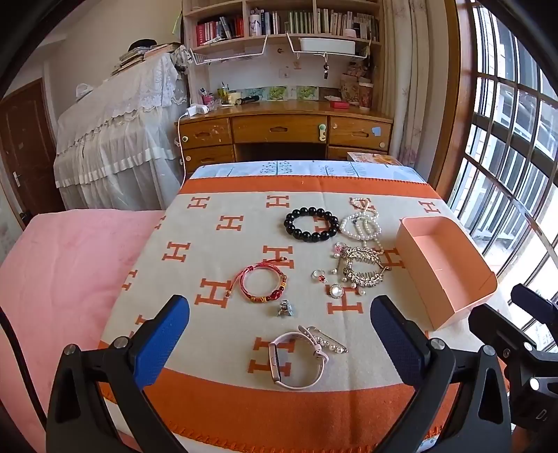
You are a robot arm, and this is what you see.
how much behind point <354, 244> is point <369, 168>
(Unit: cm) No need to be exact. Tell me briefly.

Just about 21 cm.

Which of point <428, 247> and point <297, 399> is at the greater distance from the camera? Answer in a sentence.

My answer is point <428, 247>.

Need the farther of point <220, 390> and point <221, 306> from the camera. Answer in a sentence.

The more distant is point <221, 306>.

